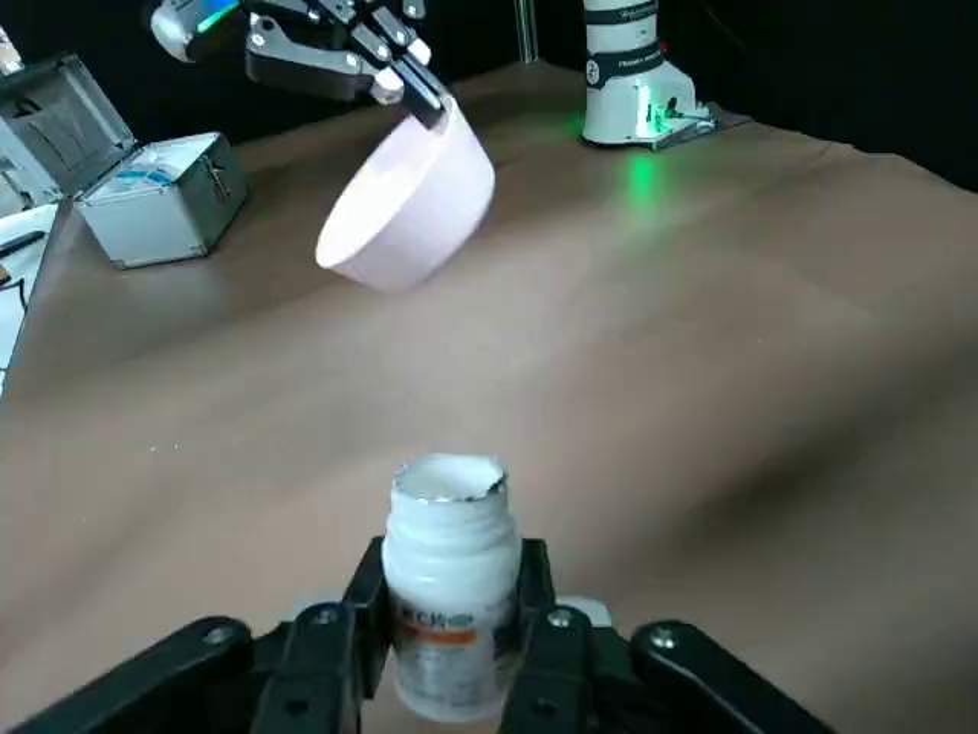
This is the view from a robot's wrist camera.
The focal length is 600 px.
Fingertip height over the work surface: 248 millimetres
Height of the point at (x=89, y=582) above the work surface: 0 millimetres
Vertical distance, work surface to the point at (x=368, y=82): 308 millimetres
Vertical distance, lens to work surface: 385 millimetres
